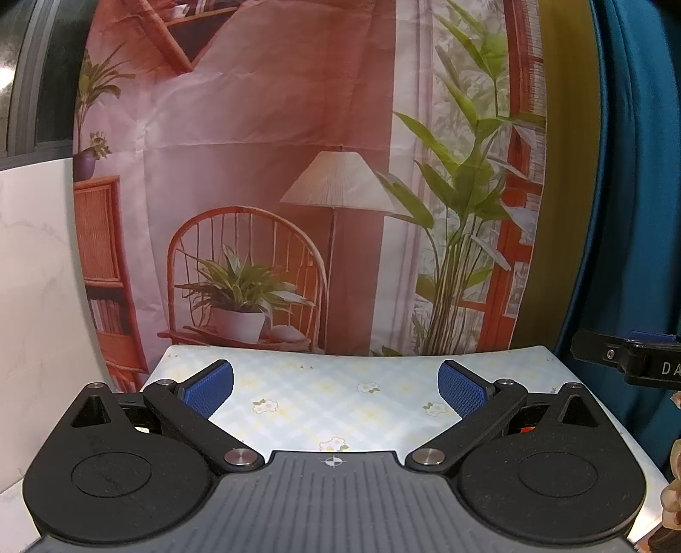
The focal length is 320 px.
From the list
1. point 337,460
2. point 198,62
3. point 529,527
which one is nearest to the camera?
point 529,527

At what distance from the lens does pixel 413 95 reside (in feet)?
1.781

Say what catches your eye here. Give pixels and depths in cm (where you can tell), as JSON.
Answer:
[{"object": "table", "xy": [323, 395], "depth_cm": 55.4}, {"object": "white marbled panel", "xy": [38, 264]}, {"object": "printed backdrop", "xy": [297, 169], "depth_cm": 60.2}, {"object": "teal curtain", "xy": [629, 191]}]

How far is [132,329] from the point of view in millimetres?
741

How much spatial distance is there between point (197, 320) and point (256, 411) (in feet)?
1.084

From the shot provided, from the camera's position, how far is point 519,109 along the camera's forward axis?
545 millimetres

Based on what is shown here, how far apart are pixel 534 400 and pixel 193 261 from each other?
0.709m

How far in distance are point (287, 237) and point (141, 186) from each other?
362 mm

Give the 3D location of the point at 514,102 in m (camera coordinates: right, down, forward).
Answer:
(0.390, -0.414, 0.539)

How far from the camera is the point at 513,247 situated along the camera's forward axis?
0.658 metres

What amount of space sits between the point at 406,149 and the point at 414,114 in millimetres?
77

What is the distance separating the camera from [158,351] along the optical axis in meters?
0.765

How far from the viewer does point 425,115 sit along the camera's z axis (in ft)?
1.834

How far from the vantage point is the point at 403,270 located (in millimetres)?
678

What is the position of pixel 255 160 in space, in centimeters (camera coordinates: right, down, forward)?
(-16.2, -26.0, 59.3)

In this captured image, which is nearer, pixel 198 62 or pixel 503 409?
pixel 503 409

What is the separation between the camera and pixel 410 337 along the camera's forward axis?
0.739 m

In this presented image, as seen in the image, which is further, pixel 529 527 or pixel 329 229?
pixel 329 229
